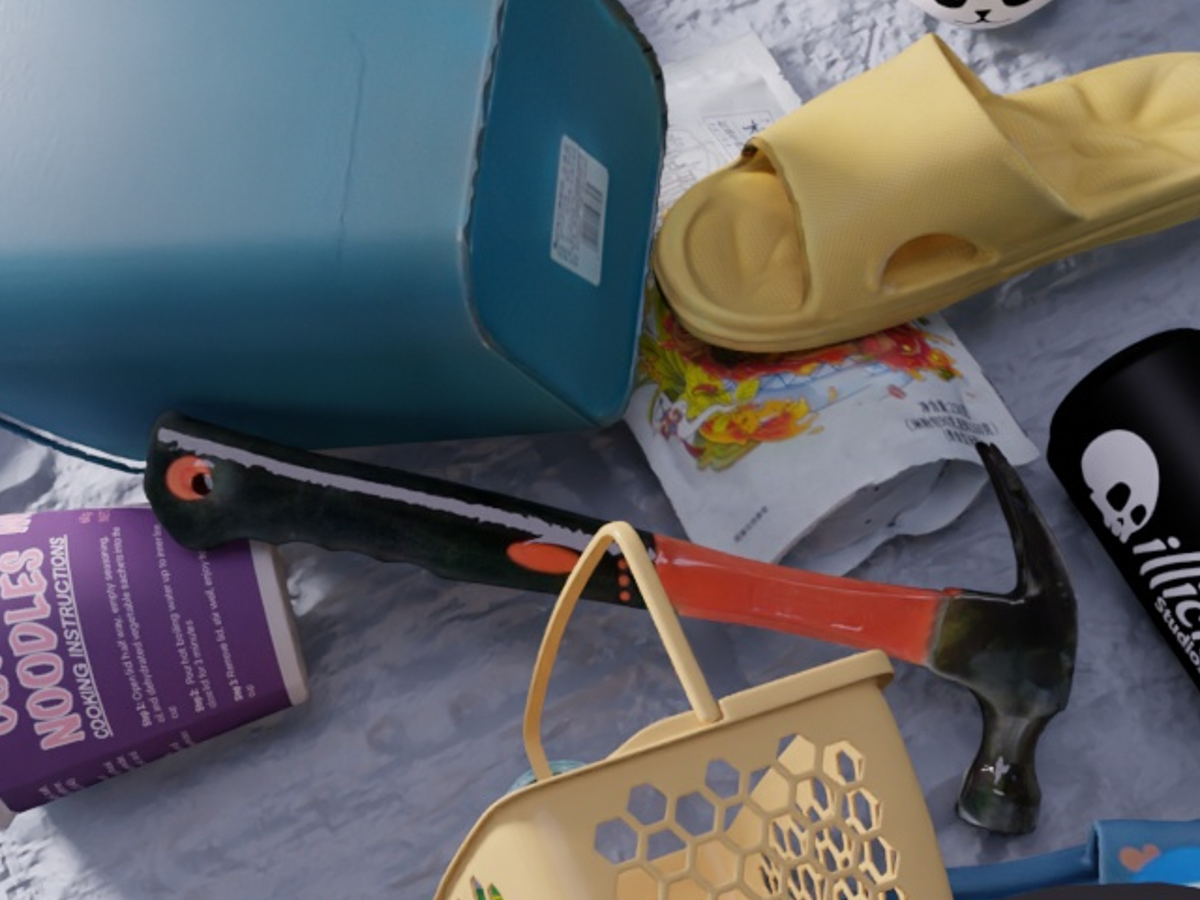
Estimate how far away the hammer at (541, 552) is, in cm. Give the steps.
Edge pixels: (170, 417), (1047, 729)
Physical span parallel to the image plane ≈ 32.8 cm
Span in pixels = √((1047 - 170)² + (729 - 417)²) = 931 px
Focal length ≈ 1720 px
Distance from the camera = focal length × physical span / span in pixels = 1720 × 32.8 / 931 = 60.6 cm
